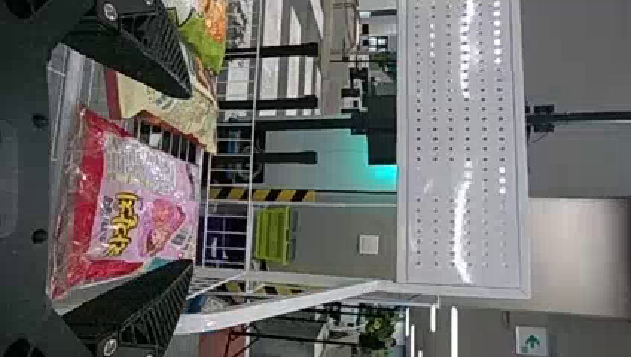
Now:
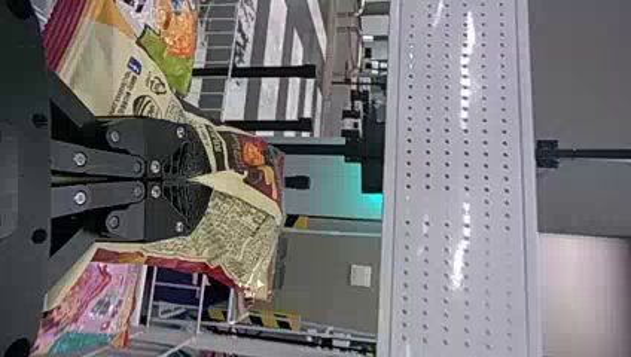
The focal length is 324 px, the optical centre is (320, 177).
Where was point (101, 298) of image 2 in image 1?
[178, 232]
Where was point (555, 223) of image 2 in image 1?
[551, 190]
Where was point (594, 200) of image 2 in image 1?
[591, 164]
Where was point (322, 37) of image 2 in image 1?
[318, 14]
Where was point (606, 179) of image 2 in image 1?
[603, 143]
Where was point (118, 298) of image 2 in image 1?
[189, 234]
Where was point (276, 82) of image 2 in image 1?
[276, 62]
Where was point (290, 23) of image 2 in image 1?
[288, 2]
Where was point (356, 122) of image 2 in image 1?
[355, 101]
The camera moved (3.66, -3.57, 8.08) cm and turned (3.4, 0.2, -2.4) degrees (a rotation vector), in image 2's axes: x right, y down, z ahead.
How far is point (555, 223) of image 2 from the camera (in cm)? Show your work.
Match in image 1: (551, 190)
Lens distortion: small
Without the rotation = (551, 190) rotated by (-3.4, -0.2, 2.4) degrees = (549, 219)
Shift in x = 549 − 555 = -6 px, too small to triangulate
Depth by eye ≈ 250.1 cm
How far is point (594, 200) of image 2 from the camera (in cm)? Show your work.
Match in image 1: (591, 164)
Lens distortion: small
Without the rotation = (591, 164) rotated by (-3.4, -0.2, 2.4) degrees = (589, 195)
Shift in x = 589 − 594 = -5 px, too small to triangulate
Depth by eye ≈ 215.8 cm
